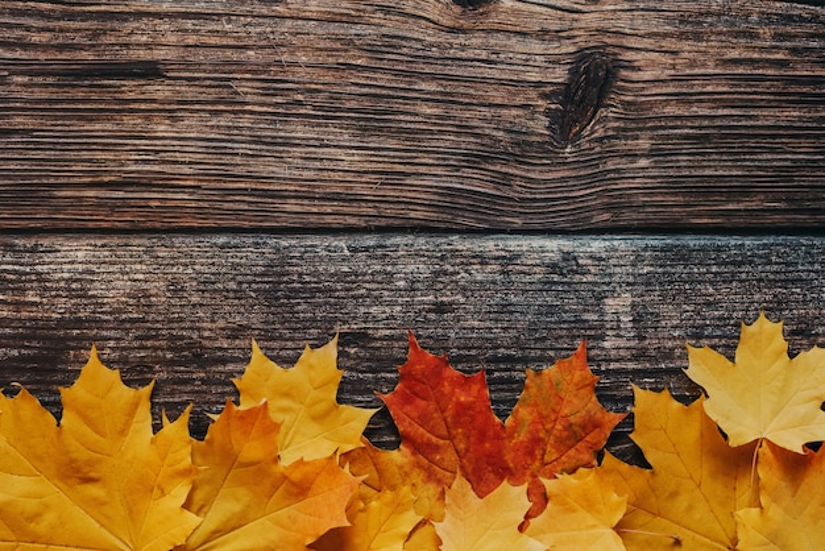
What's the grasp width for the yellow maple leaf at (305, 404)?
about 62 millimeters
What's the grasp width for the dark wood knot at (583, 95)?
about 20 millimeters
I'd like the real length of the dark wood knot at (583, 95), please.
about 50 millimeters
